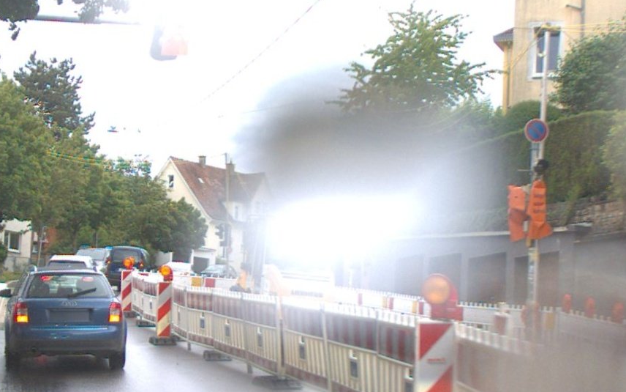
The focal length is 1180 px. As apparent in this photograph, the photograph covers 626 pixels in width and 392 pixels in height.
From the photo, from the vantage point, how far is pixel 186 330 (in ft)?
71.6

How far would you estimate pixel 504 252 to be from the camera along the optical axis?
89.6ft

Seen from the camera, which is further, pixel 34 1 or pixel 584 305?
pixel 584 305

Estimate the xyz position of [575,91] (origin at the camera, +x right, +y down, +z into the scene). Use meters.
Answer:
(7.57, -2.86, 35.14)

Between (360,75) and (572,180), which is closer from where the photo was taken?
(572,180)

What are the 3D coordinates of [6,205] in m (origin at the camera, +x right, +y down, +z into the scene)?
(-12.82, 0.35, 48.79)

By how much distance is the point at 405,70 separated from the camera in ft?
199

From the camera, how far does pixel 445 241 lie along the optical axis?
30.5 meters

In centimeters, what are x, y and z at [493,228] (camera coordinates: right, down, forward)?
(424, 74, 2823)

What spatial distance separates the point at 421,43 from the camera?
5906cm

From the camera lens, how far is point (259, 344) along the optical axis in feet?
53.8

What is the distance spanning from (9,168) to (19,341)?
33068 mm

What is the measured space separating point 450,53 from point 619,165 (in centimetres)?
4018

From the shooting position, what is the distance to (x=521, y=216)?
2210 centimetres

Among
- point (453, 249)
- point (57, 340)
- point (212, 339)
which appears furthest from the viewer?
point (453, 249)

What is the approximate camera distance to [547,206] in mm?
25730

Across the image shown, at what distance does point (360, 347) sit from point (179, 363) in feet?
23.3

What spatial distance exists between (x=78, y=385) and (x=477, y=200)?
652 inches

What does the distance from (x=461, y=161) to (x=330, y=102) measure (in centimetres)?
3109

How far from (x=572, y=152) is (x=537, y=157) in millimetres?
3147

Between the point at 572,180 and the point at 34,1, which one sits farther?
the point at 572,180

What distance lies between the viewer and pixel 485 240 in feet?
91.7

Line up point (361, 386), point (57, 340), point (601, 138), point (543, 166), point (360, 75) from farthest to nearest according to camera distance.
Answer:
point (360, 75) > point (601, 138) > point (543, 166) > point (57, 340) > point (361, 386)
